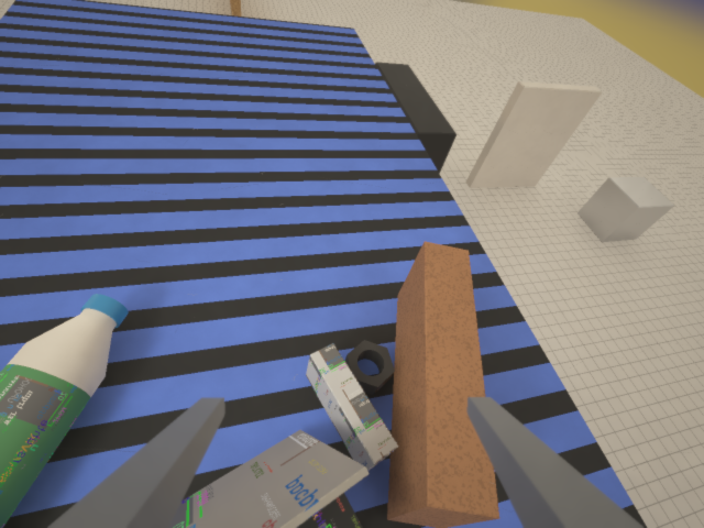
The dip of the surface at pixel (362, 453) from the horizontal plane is 89°.
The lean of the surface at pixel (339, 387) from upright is 89°.
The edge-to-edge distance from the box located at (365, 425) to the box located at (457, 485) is 0.005 meters.
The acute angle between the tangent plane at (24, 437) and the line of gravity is 42°.
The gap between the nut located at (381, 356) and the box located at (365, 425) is 0.007 meters.
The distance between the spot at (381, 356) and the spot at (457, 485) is 0.132 meters.
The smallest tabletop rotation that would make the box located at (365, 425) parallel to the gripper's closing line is 57°.
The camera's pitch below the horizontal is 50°.
